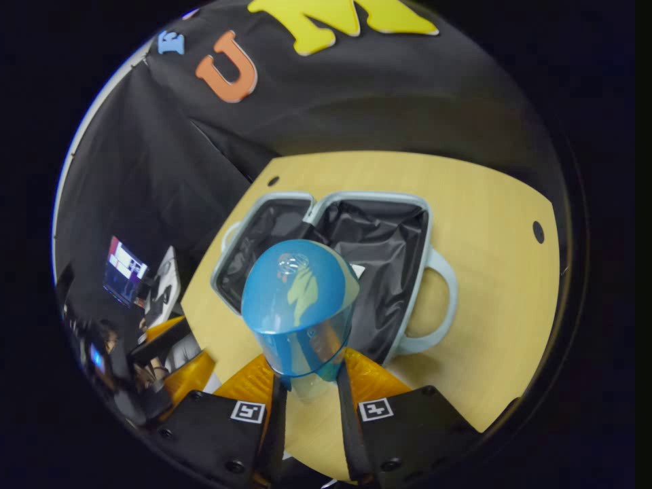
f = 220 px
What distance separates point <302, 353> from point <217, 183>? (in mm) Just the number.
838

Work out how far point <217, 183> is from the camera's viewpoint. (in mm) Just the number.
743

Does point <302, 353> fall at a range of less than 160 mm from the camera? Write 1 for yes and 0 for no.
1

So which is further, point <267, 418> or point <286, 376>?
point <286, 376>

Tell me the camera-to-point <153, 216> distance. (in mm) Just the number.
848

